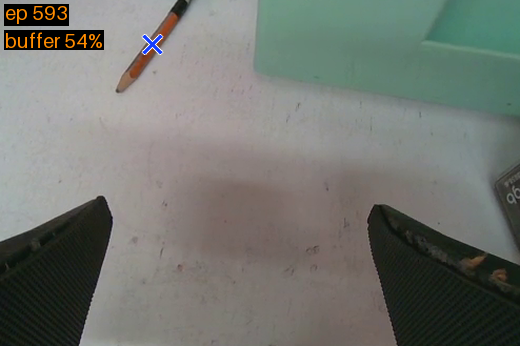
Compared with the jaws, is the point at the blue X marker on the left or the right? Left, no doubt.
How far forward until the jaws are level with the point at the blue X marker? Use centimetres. About 13.0cm.
